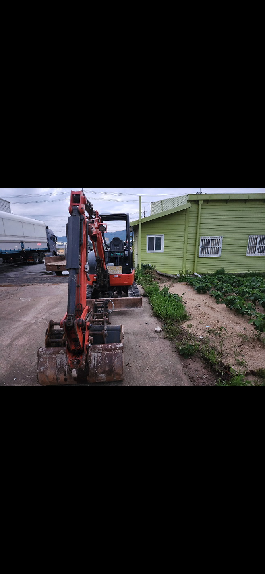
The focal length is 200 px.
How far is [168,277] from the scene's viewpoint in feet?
36.1

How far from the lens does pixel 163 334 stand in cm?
484

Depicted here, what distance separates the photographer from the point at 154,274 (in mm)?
10586

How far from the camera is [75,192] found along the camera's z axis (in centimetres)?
317

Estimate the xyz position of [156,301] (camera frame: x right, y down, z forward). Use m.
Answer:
(0.79, 0.47, 6.57)

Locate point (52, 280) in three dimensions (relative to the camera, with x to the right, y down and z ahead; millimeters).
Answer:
(-4600, -384, 11656)

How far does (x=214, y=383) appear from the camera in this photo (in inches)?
131

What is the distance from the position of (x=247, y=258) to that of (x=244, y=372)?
31.8 feet

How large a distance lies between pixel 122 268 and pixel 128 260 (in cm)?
34

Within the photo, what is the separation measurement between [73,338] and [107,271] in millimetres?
3783

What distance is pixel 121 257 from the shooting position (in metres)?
6.80

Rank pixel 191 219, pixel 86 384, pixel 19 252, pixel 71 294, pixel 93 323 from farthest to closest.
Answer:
pixel 19 252 > pixel 191 219 > pixel 93 323 > pixel 86 384 > pixel 71 294

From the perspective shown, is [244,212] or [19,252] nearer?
[244,212]

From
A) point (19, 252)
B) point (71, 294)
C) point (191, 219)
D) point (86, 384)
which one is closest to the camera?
point (71, 294)

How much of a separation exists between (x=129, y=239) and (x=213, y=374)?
4.71 meters

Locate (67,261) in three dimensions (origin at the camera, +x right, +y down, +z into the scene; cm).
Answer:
(-91, -35, 283)

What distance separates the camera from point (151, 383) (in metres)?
3.26

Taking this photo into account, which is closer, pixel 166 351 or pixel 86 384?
pixel 86 384

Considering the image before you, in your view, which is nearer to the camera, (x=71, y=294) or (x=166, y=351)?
(x=71, y=294)

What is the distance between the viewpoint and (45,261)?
44.2ft

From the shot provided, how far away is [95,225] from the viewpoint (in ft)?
16.5

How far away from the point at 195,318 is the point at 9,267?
17610 mm

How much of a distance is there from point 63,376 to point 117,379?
0.81 metres
